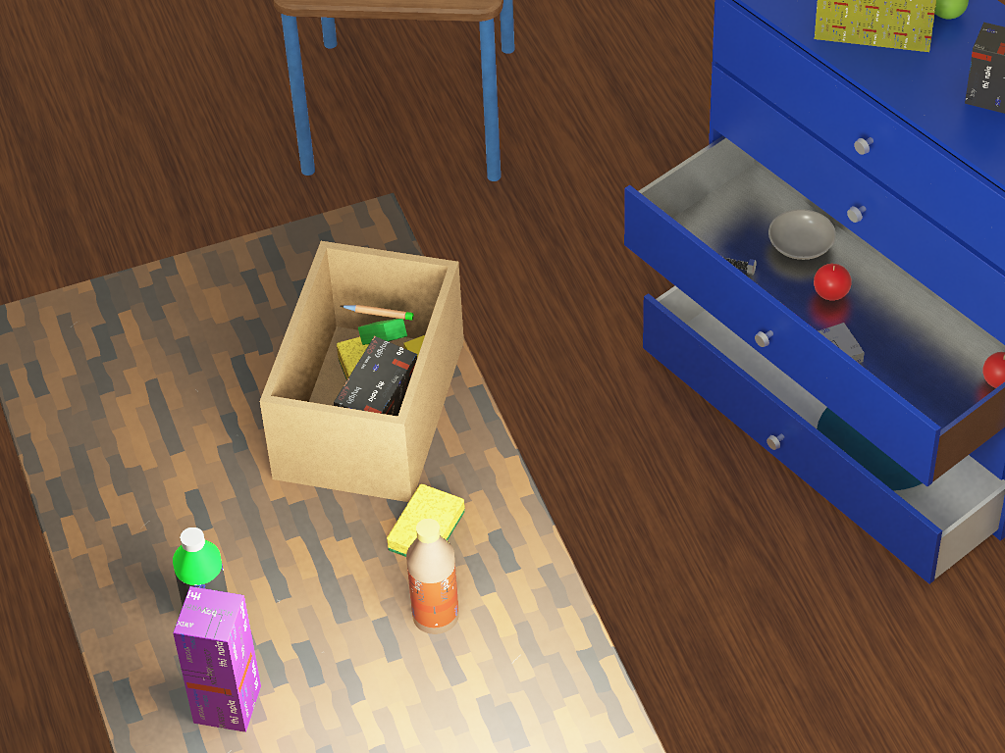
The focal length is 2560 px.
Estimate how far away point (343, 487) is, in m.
3.521
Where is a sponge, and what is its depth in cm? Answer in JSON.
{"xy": [425, 508], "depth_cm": 346.8}
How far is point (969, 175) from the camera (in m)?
4.028
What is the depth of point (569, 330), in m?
4.905
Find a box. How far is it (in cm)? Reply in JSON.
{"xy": [217, 658], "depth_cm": 315.6}
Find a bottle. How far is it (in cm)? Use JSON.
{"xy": [432, 579], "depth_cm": 327.4}
